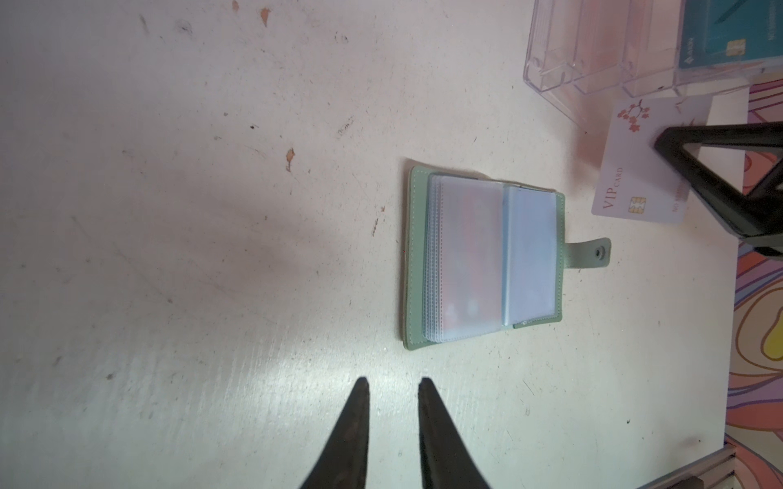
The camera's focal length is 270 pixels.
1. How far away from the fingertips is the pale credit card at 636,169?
24.6 cm.
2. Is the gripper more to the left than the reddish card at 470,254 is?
Yep
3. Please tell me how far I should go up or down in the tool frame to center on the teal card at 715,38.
Shift 11.7 cm up.
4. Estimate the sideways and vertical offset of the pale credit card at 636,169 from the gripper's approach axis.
It's 19.1 cm right and 3.9 cm up.
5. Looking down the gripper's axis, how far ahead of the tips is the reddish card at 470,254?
About 9.4 cm along the axis.
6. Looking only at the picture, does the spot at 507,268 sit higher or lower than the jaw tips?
The spot at 507,268 is higher in the picture.
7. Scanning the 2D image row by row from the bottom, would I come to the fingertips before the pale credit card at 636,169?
Yep.
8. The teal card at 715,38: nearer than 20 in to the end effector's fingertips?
Yep
